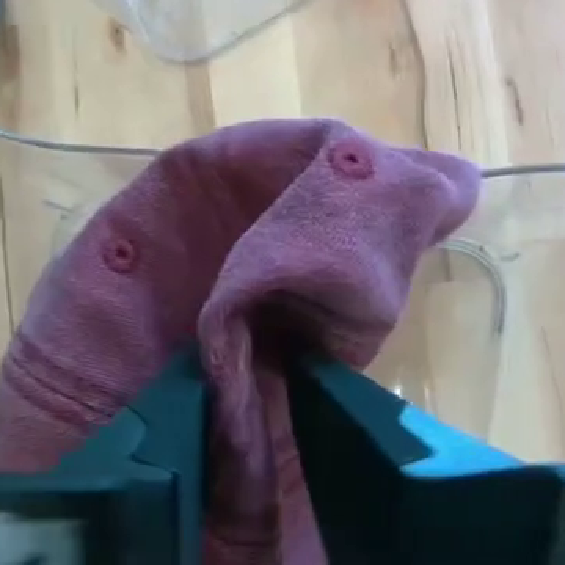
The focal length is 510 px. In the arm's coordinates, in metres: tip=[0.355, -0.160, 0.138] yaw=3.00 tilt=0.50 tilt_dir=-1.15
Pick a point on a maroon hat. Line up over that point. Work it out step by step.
Maroon hat: pixel (248, 253)
Spot straight below the gripper: (260, 369)
Offset right in the image ≈ 0.000 m
Offset up in the image ≈ 0.023 m
Image right, in the arm's axes = (cos(yaw), sin(yaw)) = (cos(3.00), sin(3.00)) = (-0.990, 0.141)
Image up, in the arm's axes = (-sin(yaw), cos(yaw)) = (-0.141, -0.990)
Move = offset right * image right + offset up * image up = 0.000 * (-0.990, 0.141) + 0.023 * (-0.141, -0.990) = (-0.003, -0.023) m
New position = tip + move = (0.355, -0.160) + (-0.003, -0.023) = (0.352, -0.183) m
Distance to move = sqrt((-0.003)^2 + (-0.023)^2) = 0.023 m
Lined up before moving (within 0.02 m)? 0.023 >= 0.02, so no
